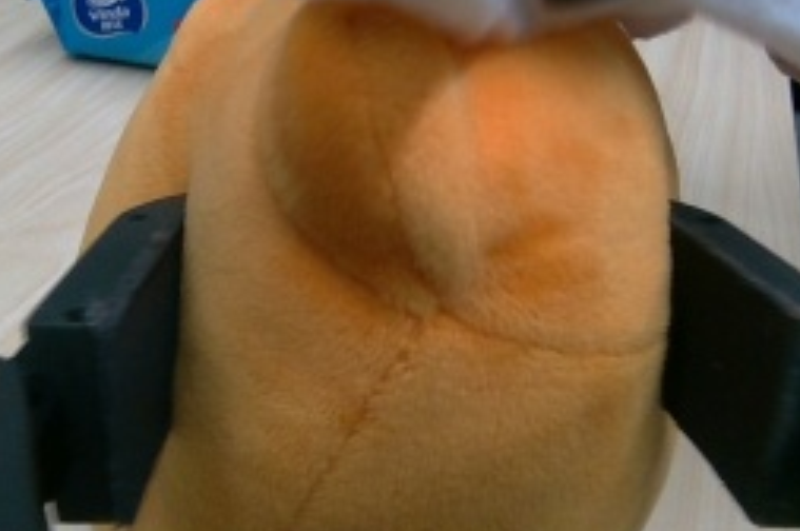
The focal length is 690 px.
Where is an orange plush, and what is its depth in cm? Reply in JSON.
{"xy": [428, 178], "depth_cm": 6.9}
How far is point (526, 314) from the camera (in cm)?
7.2
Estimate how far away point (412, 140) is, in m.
0.070
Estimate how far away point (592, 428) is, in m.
0.074
